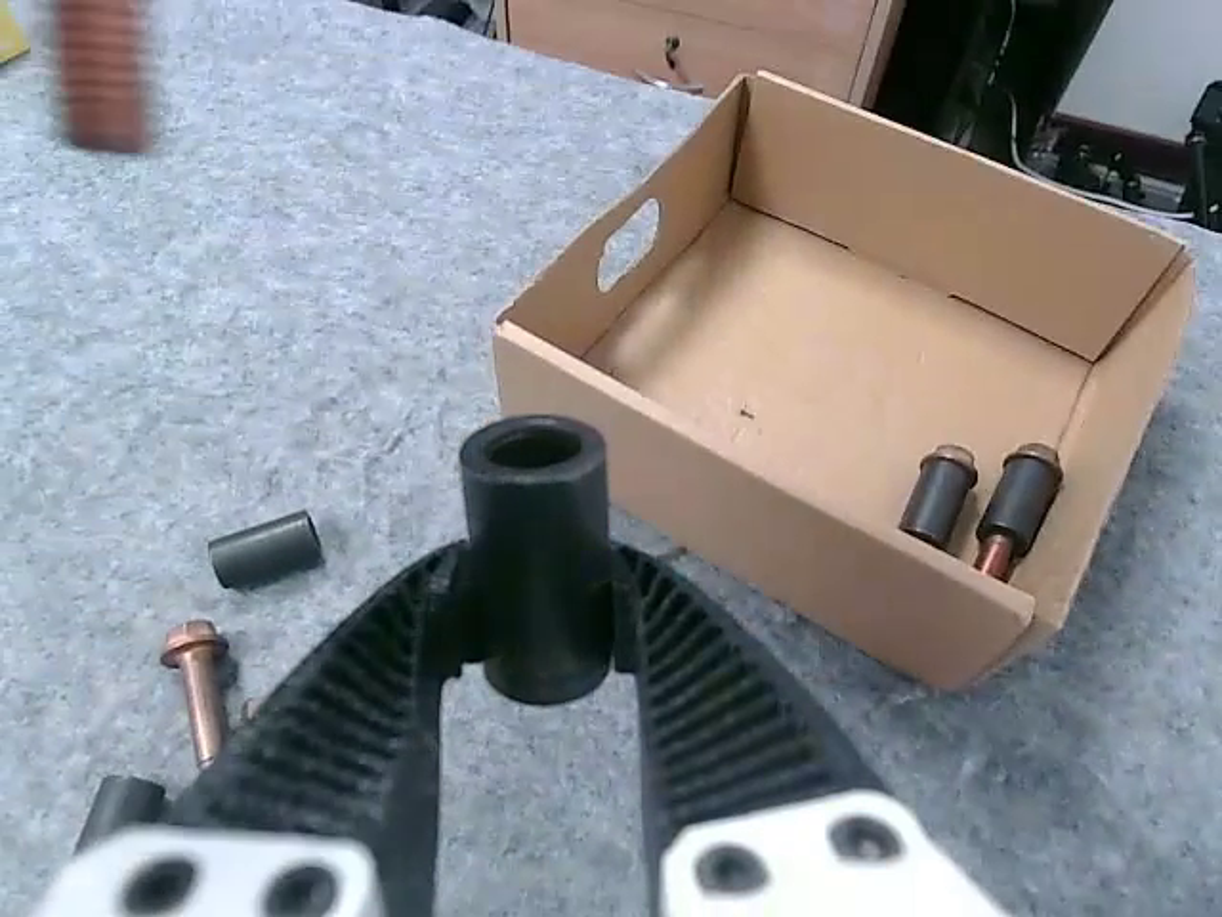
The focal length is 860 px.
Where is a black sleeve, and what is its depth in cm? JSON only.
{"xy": [537, 501], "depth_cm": 11.7}
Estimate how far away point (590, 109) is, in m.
0.480
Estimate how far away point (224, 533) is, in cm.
32.3
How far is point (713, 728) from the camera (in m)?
0.097
